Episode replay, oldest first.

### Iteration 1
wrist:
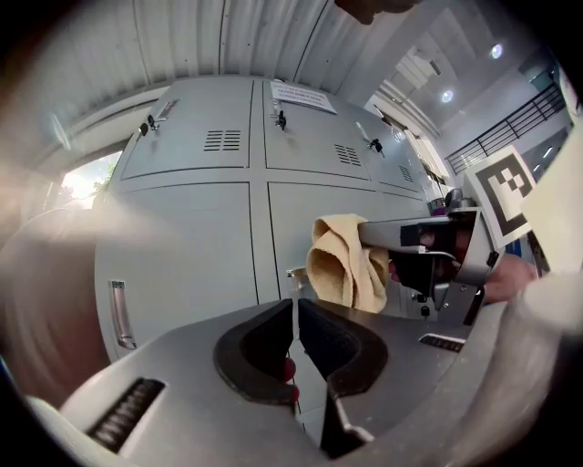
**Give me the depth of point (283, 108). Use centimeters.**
29.1 cm


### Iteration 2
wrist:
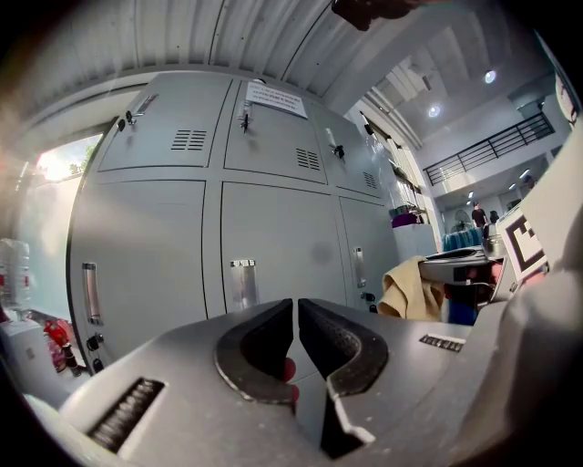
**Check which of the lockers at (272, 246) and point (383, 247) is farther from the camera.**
point (383, 247)

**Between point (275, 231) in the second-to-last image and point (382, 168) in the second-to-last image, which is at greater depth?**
point (382, 168) in the second-to-last image

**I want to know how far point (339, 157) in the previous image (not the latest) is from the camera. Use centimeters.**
29.0 cm

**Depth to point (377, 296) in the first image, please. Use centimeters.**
14.8 cm

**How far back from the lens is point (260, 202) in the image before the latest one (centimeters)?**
20.6 cm

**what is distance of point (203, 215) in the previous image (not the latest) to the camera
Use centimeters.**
17.6 cm

